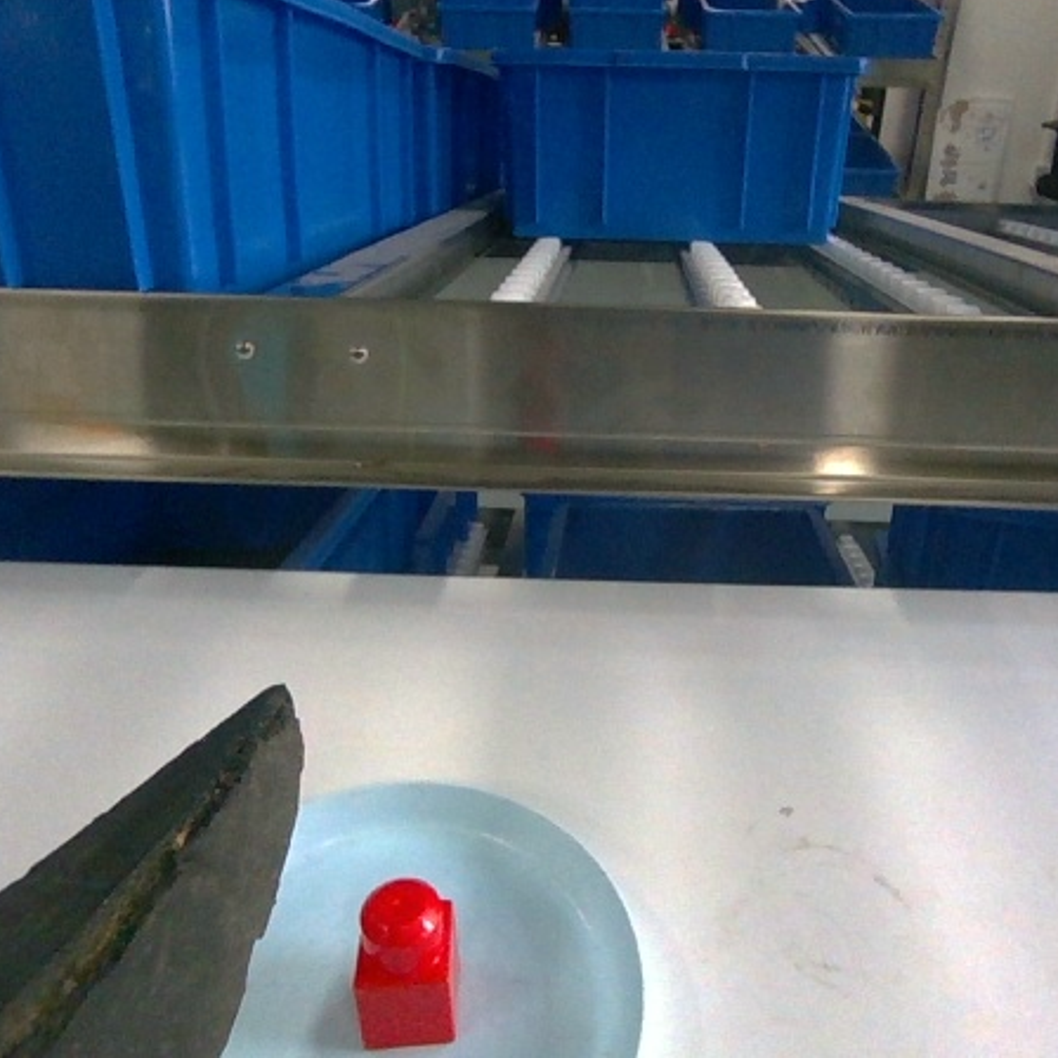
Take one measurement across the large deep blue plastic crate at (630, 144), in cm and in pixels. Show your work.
True size ≈ 32.6 cm
Edges: (508, 141), (844, 151)
Size in the image = √((844 - 508)² + (151 - 141)²) = 336 px
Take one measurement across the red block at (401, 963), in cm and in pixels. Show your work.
True size ≈ 3.2 cm
Edges: (357, 963), (456, 963)
Size in the image = 456 - 357 = 99 px
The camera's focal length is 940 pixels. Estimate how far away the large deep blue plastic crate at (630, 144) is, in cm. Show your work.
Distance from the camera = focal length × true size / size in the image = 940 × 32.6 / 336 = 91.2 cm
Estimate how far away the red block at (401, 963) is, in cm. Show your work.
Distance from the camera = focal length × true size / size in the image = 940 × 3.2 / 99 = 30.4 cm
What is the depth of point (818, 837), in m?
0.409
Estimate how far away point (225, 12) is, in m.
0.463
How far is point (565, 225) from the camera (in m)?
0.935
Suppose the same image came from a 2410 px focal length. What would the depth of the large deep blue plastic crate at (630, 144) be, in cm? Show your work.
Distance from the camera = focal length × true size / size in the image = 2410 × 32.6 / 336 = 233.8 cm
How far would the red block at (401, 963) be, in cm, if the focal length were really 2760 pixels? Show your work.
Distance from the camera = focal length × true size / size in the image = 2760 × 3.2 / 99 = 89.2 cm
